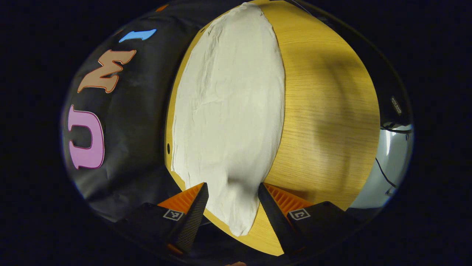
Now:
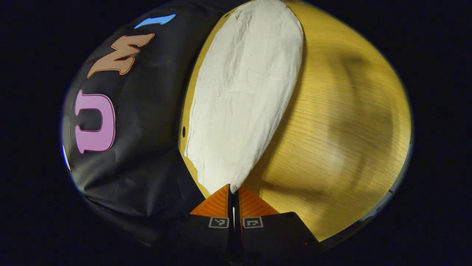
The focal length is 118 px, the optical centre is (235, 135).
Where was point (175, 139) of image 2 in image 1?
[161, 157]
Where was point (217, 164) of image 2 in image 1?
[200, 170]
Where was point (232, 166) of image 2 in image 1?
[212, 169]
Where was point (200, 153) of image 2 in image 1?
[184, 165]
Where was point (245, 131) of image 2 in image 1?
[218, 135]
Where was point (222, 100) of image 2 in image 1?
[198, 113]
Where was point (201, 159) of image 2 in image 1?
[186, 170]
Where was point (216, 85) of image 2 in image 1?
[192, 100]
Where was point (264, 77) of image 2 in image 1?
[229, 87]
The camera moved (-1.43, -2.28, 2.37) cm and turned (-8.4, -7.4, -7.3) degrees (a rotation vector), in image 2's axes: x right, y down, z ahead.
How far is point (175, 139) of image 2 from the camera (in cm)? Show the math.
In image 1: (161, 157)
Lens distortion: too large to triangulate
Depth by eye ≈ 56.8 cm
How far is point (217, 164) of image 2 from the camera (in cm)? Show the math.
In image 1: (200, 170)
Lens distortion: too large to triangulate
Depth by eye ≈ 22.1 cm
